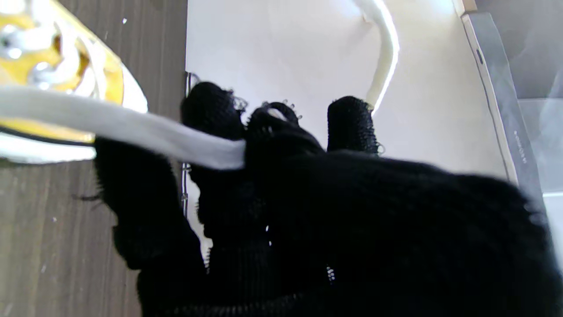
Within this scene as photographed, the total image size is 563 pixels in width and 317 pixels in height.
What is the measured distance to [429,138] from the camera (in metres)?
0.41

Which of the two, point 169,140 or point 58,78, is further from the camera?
point 58,78

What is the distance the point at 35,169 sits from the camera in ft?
0.51

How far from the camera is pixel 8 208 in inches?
5.29

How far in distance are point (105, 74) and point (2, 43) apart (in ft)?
0.18

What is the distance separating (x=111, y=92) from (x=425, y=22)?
0.51 meters

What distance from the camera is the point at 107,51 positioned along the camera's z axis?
14.9 cm

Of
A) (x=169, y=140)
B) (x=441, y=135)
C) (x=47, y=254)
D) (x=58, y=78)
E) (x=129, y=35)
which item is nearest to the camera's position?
(x=169, y=140)

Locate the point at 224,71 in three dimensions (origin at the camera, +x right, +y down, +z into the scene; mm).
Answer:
(-97, -160, 426)

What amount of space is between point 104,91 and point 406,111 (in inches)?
16.80

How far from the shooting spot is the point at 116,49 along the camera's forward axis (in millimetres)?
243

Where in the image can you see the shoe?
[57, 79]

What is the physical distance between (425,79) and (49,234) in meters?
0.53

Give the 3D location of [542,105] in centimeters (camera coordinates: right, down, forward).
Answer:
(50.8, -11.0, 45.4)

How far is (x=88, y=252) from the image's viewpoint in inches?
8.04

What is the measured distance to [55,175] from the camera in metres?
0.17

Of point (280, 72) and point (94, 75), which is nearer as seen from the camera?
point (94, 75)

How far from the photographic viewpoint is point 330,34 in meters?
0.42
